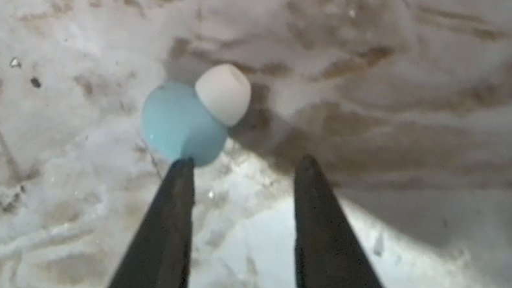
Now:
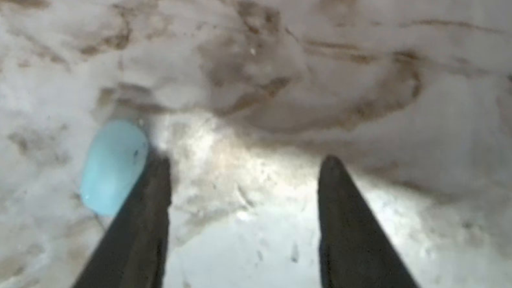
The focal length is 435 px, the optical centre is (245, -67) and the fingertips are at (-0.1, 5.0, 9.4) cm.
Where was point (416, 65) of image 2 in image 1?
out of view
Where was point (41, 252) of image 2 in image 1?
[98, 202]
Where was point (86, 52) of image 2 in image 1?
out of view
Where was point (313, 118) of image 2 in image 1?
[418, 97]
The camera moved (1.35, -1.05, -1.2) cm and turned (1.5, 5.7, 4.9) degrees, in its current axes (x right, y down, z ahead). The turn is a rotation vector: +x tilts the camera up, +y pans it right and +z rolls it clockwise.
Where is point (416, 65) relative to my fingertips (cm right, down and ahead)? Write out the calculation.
Match in image 1: out of view, so can't triangulate
Depth by eye ≈ 10.0 cm
Right of the camera ≈ 4.0 cm
Down from the camera ≈ 2.8 cm
From the fingertips = (right, down, depth) - fingertips = (4.0, 2.8, 10.0) - (-0.1, 5.0, 9.4) = (4.1, -2.2, 0.6) cm
Would closing now pinch that exact spot? maybe
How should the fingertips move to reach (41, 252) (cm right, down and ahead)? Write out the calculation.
Match in image 1: (98, 202)
Lens distortion: small
With the camera's turn undone = (98, 202) rotated by (-1.5, -5.7, -4.9) degrees = (71, 243)
Parallax in x = 71 - 41 = 30 px
Pixels from centre = 71 - 245 = -174 px
Depth = (focal length * move right - pixels from centre * move ahead) / parallax = (435 * 1.35 - (-174) * (-1.2)) / 30 = (587.25 - 208.8) / 30 = 378.45 / 30 = 12.6 cm
Right of the camera ≈ -5.9 cm
Down from the camera ≈ 8.7 cm
From the fingertips = (right, down, depth) - fingertips = (-5.9, 8.7, 12.6) - (-0.1, 5.0, 9.4) = (-5.8, 3.7, 3.2) cm
Would closing now pinch that exact spot? no
